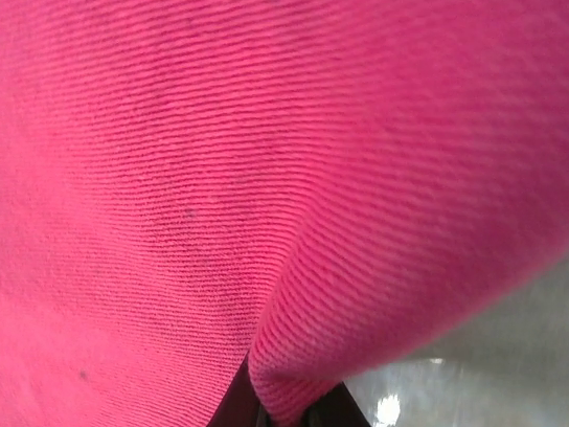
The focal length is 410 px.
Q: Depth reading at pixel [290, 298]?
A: 8.0cm
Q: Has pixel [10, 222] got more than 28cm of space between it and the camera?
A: no
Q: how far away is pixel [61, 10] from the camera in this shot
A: 9.0cm
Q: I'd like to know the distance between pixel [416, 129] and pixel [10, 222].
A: 11.9cm
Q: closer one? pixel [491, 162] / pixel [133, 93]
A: pixel [491, 162]
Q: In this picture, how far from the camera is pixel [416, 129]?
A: 6.5cm
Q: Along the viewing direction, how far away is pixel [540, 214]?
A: 6.3cm
